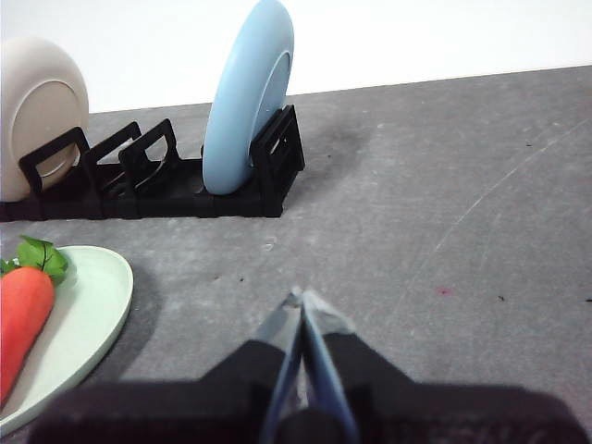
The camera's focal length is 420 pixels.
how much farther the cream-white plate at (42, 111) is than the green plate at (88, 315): 135 millimeters
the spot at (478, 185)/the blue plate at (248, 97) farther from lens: The spot at (478, 185)
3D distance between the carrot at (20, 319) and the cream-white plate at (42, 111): 273 millimeters
